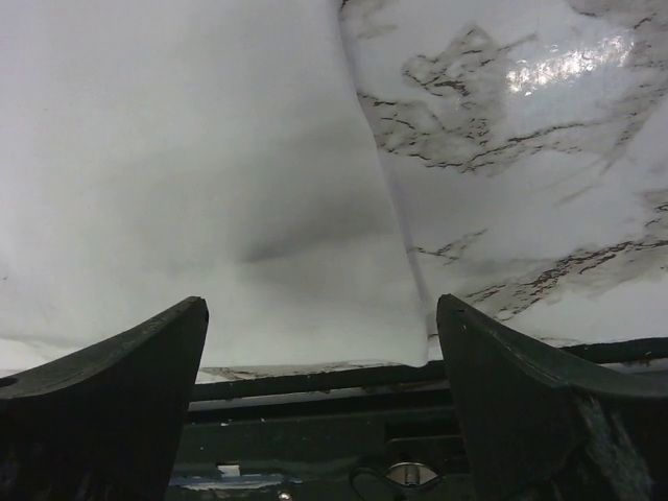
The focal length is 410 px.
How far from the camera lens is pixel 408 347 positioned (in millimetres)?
185

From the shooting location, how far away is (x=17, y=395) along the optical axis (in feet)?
0.22

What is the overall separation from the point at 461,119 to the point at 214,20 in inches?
3.14

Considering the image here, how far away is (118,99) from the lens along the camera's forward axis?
13.7 cm

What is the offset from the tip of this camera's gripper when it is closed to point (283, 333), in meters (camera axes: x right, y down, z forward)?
(-0.019, 0.018, 0.040)

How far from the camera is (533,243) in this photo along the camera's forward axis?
14.7cm

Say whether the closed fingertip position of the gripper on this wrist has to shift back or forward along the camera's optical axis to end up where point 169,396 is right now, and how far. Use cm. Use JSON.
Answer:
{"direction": "back", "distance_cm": 3.3}

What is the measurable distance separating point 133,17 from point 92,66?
2.3 cm

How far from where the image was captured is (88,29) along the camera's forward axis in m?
0.12

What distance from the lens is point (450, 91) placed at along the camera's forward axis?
12.2 cm

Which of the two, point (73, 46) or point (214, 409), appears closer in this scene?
point (73, 46)

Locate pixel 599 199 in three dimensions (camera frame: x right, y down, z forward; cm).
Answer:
(8.8, -1.8, 13.5)

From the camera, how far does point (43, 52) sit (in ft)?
0.43

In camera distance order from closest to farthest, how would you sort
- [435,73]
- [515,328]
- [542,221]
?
[435,73] → [542,221] → [515,328]

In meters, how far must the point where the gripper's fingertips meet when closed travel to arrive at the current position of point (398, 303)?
0.04

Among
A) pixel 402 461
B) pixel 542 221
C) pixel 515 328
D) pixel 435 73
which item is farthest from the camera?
pixel 402 461

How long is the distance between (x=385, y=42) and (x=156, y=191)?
9.9cm

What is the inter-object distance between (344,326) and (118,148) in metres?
0.11

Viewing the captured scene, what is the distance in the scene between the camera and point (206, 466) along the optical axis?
10.93 inches

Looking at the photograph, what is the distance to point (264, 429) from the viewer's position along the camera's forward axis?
0.794 feet

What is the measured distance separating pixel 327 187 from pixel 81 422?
0.324 ft

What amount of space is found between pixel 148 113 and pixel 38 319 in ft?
0.46

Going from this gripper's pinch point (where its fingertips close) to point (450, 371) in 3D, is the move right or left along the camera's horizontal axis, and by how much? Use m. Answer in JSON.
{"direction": "right", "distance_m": 0.043}

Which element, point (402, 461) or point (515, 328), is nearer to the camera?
point (515, 328)

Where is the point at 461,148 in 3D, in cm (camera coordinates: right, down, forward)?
(4.0, -3.3, 13.1)

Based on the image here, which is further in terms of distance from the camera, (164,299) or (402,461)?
(402,461)

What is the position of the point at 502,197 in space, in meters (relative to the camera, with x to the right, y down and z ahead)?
(0.056, -0.019, 0.139)
